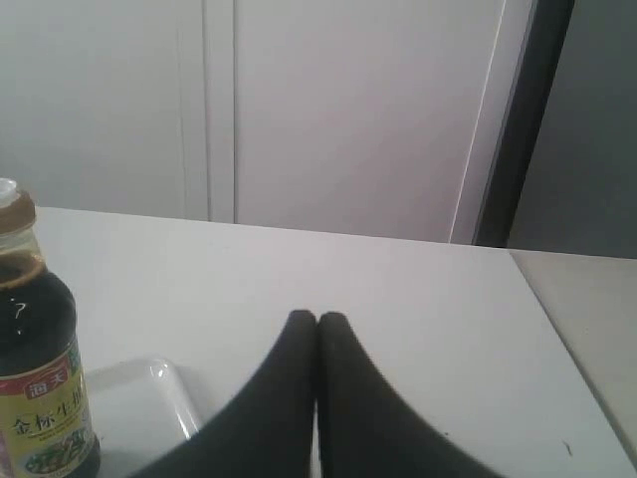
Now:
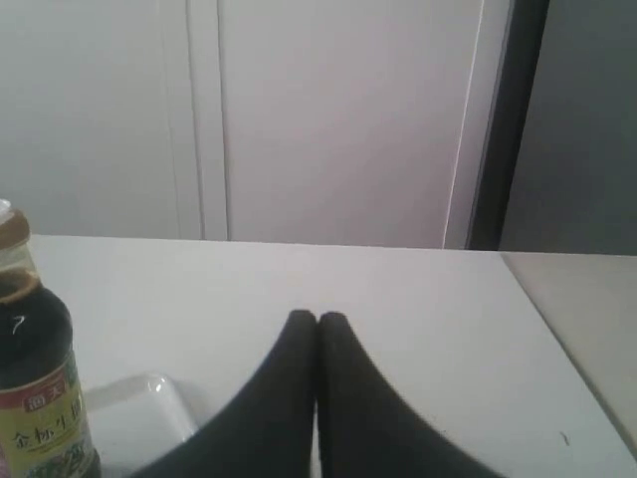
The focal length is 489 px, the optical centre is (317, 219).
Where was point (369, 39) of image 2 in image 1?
[387, 25]
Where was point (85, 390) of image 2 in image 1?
[86, 374]
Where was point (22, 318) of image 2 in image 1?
[24, 304]
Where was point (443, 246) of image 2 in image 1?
[449, 240]
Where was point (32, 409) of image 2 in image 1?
[33, 396]
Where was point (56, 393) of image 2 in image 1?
[58, 381]
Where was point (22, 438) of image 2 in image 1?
[22, 425]
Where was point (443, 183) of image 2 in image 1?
[453, 177]
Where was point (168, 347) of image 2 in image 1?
[171, 331]
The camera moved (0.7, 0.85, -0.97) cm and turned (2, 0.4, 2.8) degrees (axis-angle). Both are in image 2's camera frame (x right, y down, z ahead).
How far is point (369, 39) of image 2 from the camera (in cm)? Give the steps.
Match in image 1: (387, 25)
Lens distortion: small
With the camera's turn undone = (387, 25) rotated by (-2, -0.4, -2.8) degrees = (374, 42)
Parallax in x = 374 - 369 = 5 px, too small to triangulate
Depth by eye ~ 90.1 cm
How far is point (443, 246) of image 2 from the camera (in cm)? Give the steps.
Match in image 1: (449, 240)
Lens distortion: small
With the camera's turn undone = (449, 240) rotated by (-2, -0.4, -2.8) degrees = (447, 251)
Parallax in y = 251 - 246 = 5 px, too small to triangulate
Depth by eye ~ 108.5 cm
